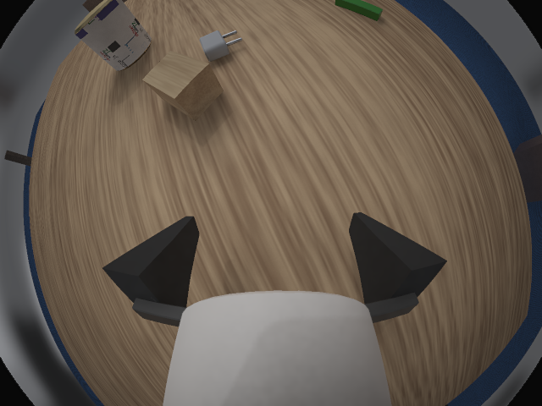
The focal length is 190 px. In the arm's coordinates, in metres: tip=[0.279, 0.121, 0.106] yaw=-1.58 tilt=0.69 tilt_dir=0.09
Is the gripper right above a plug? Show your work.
Plug: at (217, 45)
Where the gripper would land if it went straight down: (277, 223)
Gap right in the picture ≈ -0.053 m
Gap up in the picture ≈ 0.171 m
Picture right, in the arm's axes = (cos(yaw), sin(yaw)) = (cos(-1.58), sin(-1.58)) = (-0.009, -1.000)
Picture up, in the arm's axes = (-sin(yaw), cos(yaw)) = (1.000, -0.009)
Move = gap right · picture right + gap up · picture up = -0.053 · (-0.009, -1.000) + 0.171 · (1.000, -0.009) = (0.171, 0.051) m
Target = tip + move = (0.279, 0.121) + (0.171, 0.051) = (0.450, 0.172) m
Length of the move = √(0.171² + 0.051²) = 0.178 m
Lined up (within 0.02 m)? 0.178 ≥ 0.02, so no
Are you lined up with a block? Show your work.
Block: at (185, 84)
Where the gripper would land if it went straight down: (277, 223)
Gap right in the picture ≈ -0.063 m
Gap up in the picture ≈ 0.102 m
Picture right, in the arm's axes = (cos(yaw), sin(yaw)) = (cos(-1.58), sin(-1.58)) = (-0.009, -1.000)
Picture up, in the arm's axes = (-sin(yaw), cos(yaw)) = (1.000, -0.009)
Move = gap right · picture right + gap up · picture up = -0.063 · (-0.009, -1.000) + 0.102 · (1.000, -0.009) = (0.103, 0.062) m
Target = tip + move = (0.279, 0.121) + (0.103, 0.062) = (0.382, 0.183) m
Length of the move = √(0.103² + 0.062²) = 0.120 m
Lined up (within 0.02 m)? 0.120 ≥ 0.02, so no
